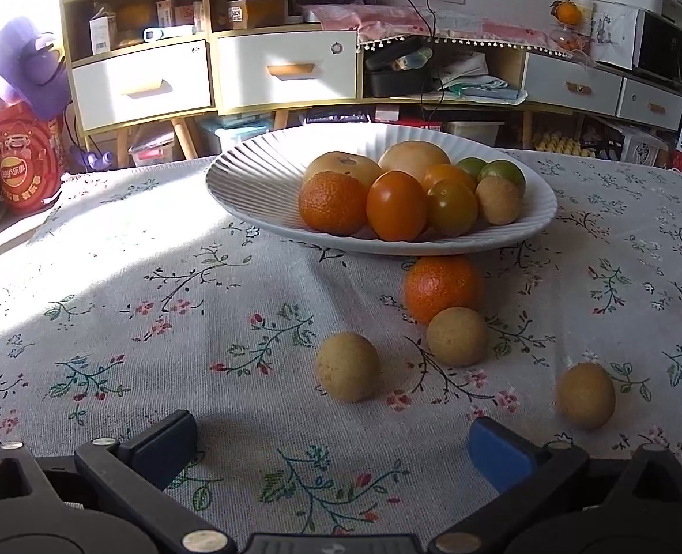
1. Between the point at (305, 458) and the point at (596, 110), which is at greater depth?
The point at (596, 110).
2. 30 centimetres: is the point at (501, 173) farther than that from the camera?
No.
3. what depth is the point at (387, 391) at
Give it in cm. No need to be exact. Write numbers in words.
Sixteen centimetres.
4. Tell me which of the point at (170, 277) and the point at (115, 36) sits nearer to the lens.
The point at (170, 277).
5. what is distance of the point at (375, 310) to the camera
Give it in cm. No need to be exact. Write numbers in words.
Twenty centimetres.
